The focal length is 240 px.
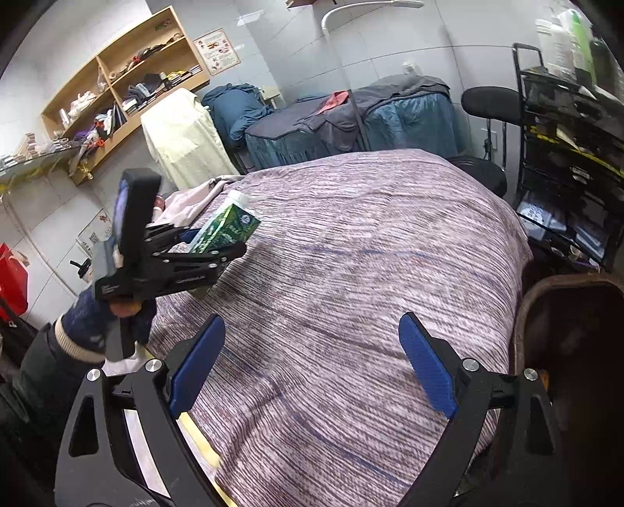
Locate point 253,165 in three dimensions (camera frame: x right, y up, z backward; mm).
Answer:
(-557, 805, -2100)

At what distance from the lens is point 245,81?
87.56 inches

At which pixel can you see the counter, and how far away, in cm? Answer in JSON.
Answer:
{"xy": [371, 254], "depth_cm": 22.2}

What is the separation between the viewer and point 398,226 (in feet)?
0.72

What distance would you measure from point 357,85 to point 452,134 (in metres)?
0.91

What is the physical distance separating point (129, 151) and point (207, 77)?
3.033ft

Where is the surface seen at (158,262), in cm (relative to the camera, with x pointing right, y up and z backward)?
(-14.0, -0.9, -18.5)

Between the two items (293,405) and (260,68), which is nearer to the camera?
(293,405)

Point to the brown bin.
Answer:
(546, 289)

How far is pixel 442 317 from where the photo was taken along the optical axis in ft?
0.48

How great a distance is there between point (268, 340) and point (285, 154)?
1183 mm

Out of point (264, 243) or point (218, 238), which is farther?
point (264, 243)

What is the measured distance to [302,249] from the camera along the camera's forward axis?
0.29 meters

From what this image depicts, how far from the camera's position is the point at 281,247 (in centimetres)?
31.0

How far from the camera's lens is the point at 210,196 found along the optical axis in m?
0.69

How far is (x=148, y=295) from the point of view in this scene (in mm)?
165

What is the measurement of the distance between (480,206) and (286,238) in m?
0.24

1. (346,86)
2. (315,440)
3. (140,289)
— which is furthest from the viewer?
(346,86)

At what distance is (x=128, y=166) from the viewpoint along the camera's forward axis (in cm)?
154.8
